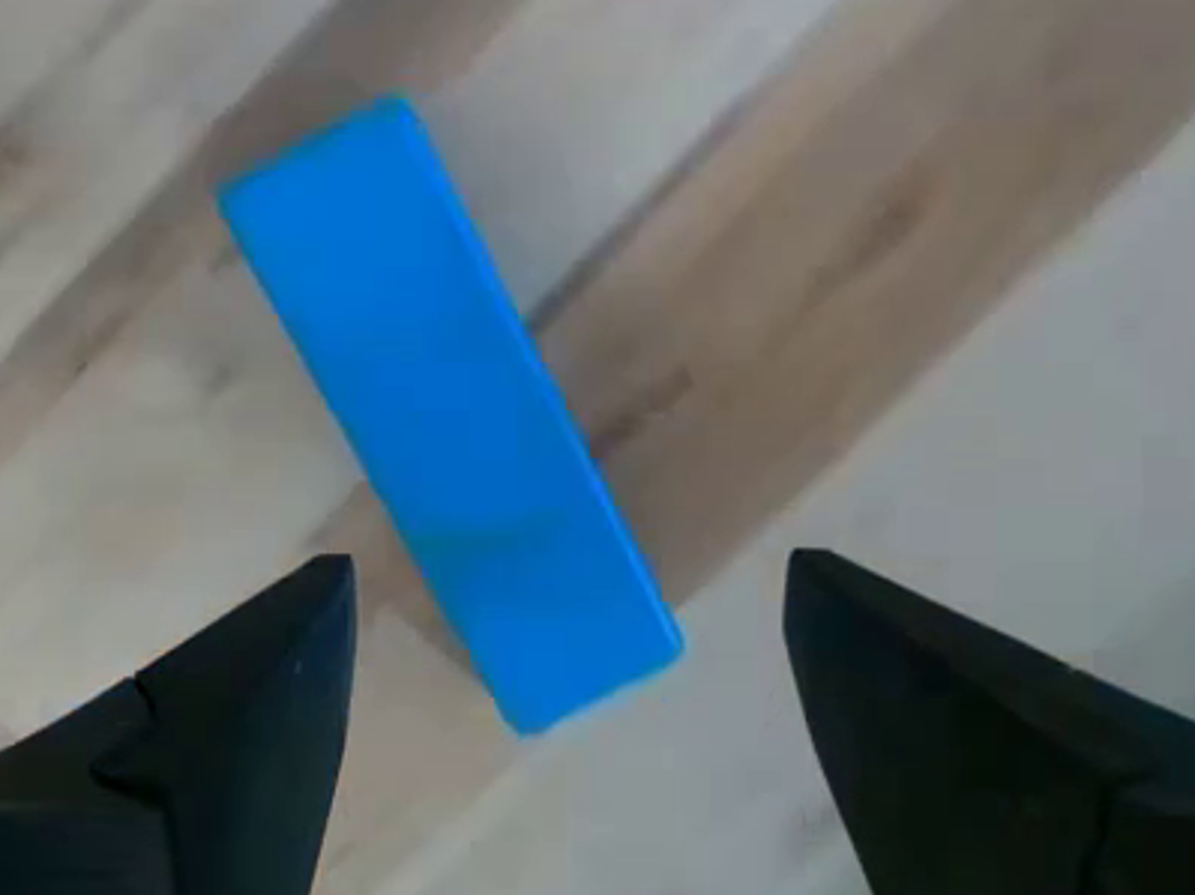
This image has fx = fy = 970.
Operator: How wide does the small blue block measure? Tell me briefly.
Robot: Best guess: 0.024 m.
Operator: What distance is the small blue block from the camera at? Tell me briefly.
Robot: Somewhere near 0.109 m.
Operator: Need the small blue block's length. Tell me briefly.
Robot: 0.075 m, roughly.
